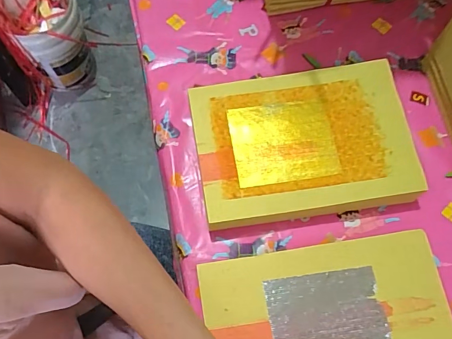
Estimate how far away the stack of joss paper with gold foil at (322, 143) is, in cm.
40.7
